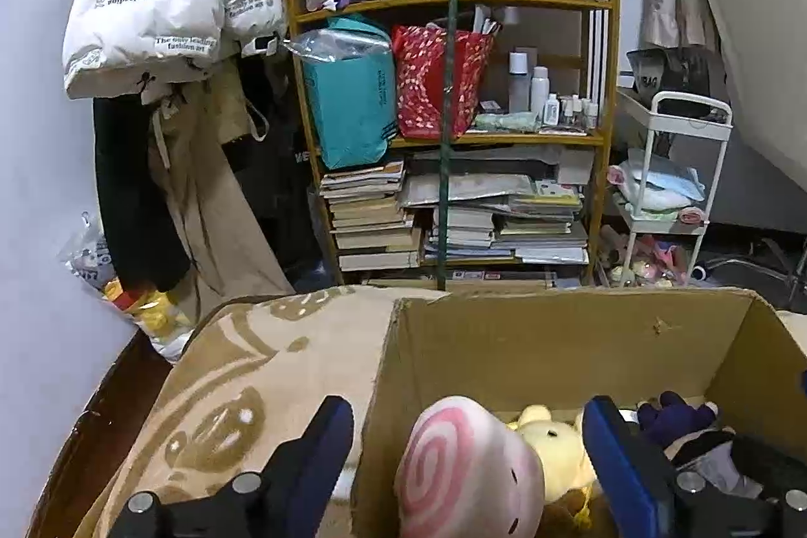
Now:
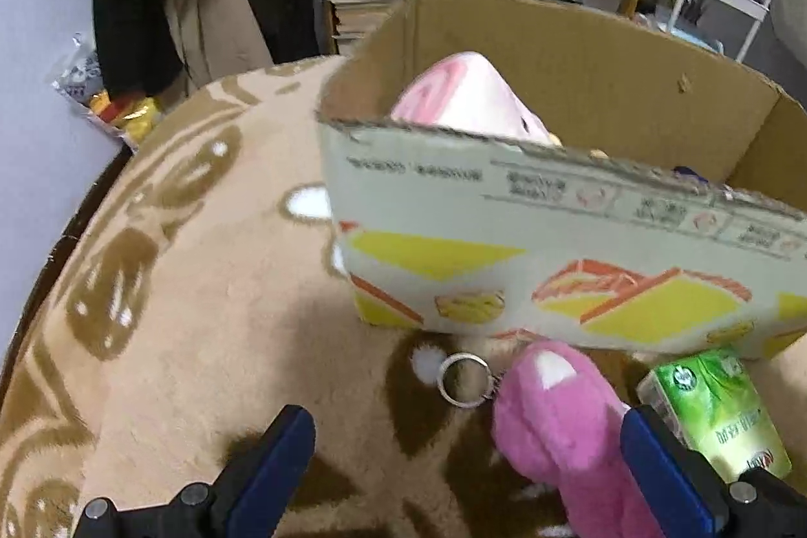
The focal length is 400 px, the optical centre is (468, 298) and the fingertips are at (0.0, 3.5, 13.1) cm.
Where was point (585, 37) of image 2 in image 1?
[563, 312]
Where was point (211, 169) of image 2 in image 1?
[241, 436]
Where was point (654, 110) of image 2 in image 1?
[633, 353]
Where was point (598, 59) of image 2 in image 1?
[574, 332]
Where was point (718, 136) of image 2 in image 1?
[695, 358]
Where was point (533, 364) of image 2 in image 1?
out of view
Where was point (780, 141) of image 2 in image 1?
[754, 343]
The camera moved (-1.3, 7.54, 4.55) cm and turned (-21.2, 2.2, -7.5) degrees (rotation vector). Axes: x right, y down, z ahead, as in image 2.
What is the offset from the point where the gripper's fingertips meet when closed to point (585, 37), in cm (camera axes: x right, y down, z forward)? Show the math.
In image 1: (563, 312)
Lens distortion: too large to triangulate
Estimated depth ≈ 17.8 cm
Right of the camera ≈ 6.4 cm
Down from the camera ≈ -14.4 cm
From the fingertips = (right, down, depth) − fingertips = (6.4, -14.4, 17.8) − (0.0, 3.5, 13.1) = (6.4, -17.9, 4.7) cm
Would the fingertips close on that exact spot? no
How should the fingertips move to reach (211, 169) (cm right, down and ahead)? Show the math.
In image 1: (241, 436)
Lens distortion: too large to triangulate
Estimated depth ≈ 23.2 cm
Right of the camera ≈ -18.4 cm
Down from the camera ≈ -9.3 cm
From the fingertips = (right, down, depth) − fingertips = (-18.4, -9.3, 23.2) − (0.0, 3.5, 13.1) = (-18.4, -12.8, 10.1) cm
Would the fingertips close on that exact spot? no
